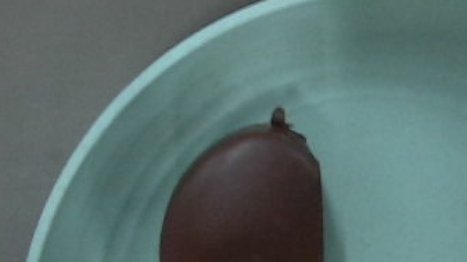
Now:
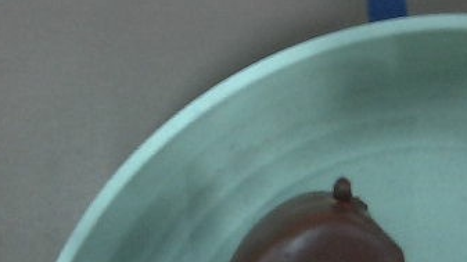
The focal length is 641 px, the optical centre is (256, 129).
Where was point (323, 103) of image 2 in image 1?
[295, 50]
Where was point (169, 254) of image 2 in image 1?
[157, 173]
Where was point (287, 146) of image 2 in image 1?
[263, 87]
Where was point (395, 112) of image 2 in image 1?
[356, 63]
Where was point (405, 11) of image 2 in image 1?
out of view
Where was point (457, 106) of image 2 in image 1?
[409, 61]
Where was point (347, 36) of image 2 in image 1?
out of view
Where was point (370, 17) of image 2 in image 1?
out of view
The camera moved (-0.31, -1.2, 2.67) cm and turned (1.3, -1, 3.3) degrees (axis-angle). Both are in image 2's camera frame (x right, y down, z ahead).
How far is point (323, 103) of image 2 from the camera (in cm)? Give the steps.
Same point in image 1: (295, 50)
Lens distortion: small
Corrected for the turn = (295, 50) rotated by (-1.3, 1, -3.3) degrees = (302, 62)
Shift in y = 62 − 103 = -41 px
Pixels from centre = 62 − 129 = -67 px
Depth = (focal length × move down − pixels from centre × move ahead) / shift = (641 × (-1.2) − (-67) × 2.67) / (-41) = (-769.2 − (-178.89)) / (-41) = -590.31 / (-41) = 14.4 cm
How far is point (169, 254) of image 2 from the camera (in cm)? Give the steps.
Same point in image 1: (157, 173)
Lens distortion: small
Corrected for the turn = (157, 173) rotated by (-1.3, 1, -3.3) degrees = (171, 193)
Shift in y = 193 − 254 = -61 px
Pixels from centre = 193 − 129 = 64 px
Depth = (focal length × move down − pixels from centre × move ahead) / shift = (641 × (-1.2) − 64 × 2.67) / (-61) = (-769.2 − 170.88) / (-61) = -940.08 / (-61) = 15.4 cm
